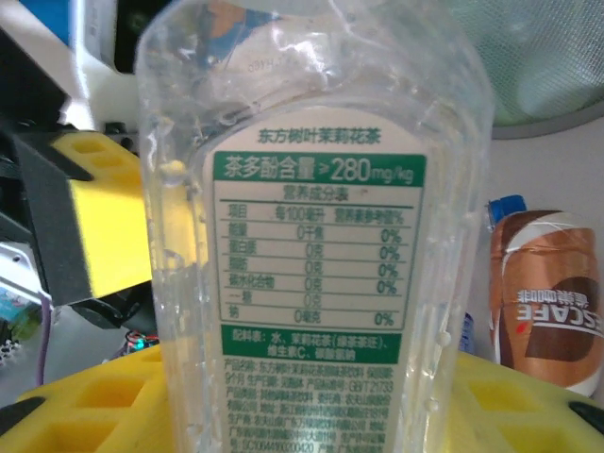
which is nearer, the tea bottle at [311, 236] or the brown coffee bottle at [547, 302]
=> the tea bottle
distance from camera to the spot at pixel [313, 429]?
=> 6.4 centimeters
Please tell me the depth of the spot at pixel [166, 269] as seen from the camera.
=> 6.3 centimeters
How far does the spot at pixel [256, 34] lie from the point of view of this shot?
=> 6.3 centimeters
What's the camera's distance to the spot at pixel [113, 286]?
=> 10.6 centimeters
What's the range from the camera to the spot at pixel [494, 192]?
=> 32.6 centimeters
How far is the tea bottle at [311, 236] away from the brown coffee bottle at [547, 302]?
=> 19.9 centimeters
